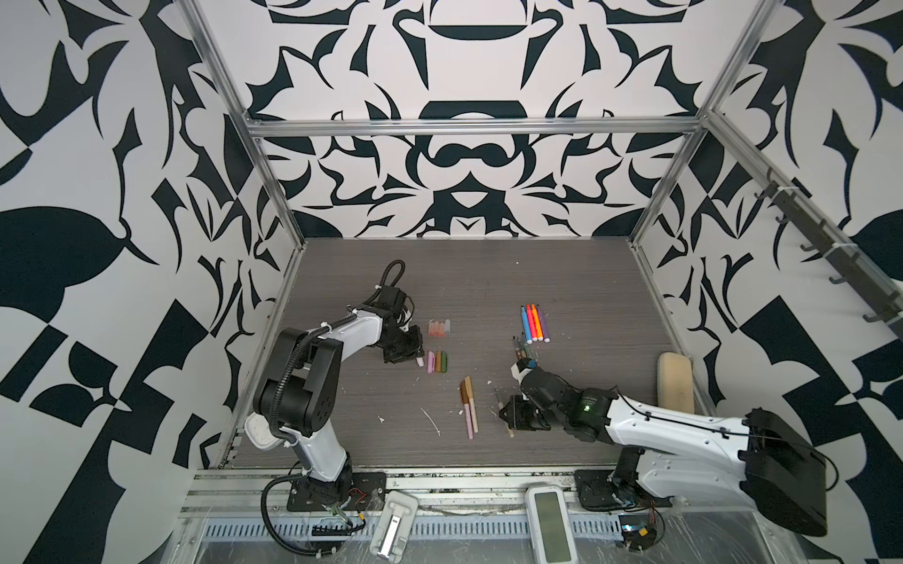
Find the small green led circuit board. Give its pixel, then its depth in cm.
(637, 529), 71.8 cm
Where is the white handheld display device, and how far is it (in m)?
(551, 530), 0.670 m
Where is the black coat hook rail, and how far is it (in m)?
(849, 265), 0.557 m
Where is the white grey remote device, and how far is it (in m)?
(393, 531), 0.688 m
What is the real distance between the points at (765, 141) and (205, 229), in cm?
125.5
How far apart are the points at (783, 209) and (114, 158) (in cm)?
121.1
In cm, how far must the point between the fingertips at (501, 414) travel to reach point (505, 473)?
12.1
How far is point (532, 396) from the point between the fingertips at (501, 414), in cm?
20.1
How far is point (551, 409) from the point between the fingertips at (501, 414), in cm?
21.3
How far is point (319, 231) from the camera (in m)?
1.250
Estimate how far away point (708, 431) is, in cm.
47.8
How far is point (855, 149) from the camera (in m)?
0.599
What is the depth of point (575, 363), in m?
0.947
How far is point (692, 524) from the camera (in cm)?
71.2
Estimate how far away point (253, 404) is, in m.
0.488
